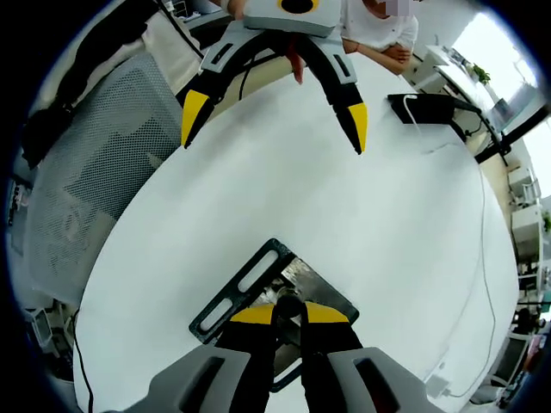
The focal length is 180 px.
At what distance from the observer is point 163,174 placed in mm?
203

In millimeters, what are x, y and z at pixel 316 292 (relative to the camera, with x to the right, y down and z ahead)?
(26, 62, 145)

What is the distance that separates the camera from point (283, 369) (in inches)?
5.61

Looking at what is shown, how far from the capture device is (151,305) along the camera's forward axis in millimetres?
166

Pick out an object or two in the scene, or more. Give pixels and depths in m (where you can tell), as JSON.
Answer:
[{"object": "dark rubber stopper", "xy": [290, 306], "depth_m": 0.119}, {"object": "grey mesh chair", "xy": [87, 172]}]

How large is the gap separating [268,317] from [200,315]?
0.133 meters

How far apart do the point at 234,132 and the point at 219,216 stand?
0.116 metres

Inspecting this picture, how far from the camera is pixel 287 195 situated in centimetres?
20.7

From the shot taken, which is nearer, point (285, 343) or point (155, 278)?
point (285, 343)

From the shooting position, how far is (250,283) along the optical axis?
183mm

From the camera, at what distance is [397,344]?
0.576ft

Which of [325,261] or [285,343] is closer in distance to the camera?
[285,343]

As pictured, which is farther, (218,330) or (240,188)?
(240,188)

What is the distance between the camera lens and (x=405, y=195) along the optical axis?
0.725 feet

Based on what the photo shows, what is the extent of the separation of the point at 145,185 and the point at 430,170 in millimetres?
456

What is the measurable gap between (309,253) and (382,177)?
146mm

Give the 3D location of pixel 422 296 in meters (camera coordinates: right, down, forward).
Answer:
(0.198, 0.113, 0.192)

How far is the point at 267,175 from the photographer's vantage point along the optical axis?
0.210m
